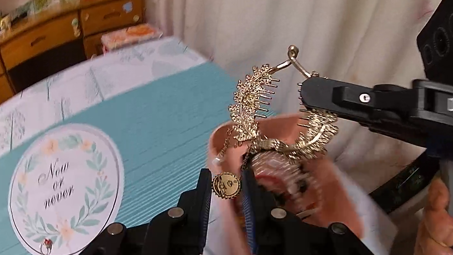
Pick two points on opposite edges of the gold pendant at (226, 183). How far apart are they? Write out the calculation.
True span: about 1.8 cm
Edges: (226, 171), (226, 199)
Span in the image = 199 - 171 = 28 px
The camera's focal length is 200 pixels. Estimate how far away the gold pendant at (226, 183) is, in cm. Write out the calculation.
Distance = focal length * true span / span in the image = 200 * 1.8 / 28 = 12.9 cm
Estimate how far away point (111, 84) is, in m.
0.325
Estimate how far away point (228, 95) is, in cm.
33.8
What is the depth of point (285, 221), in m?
0.071
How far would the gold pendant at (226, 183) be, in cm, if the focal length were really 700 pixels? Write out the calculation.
Distance = focal length * true span / span in the image = 700 * 1.8 / 28 = 45.0 cm
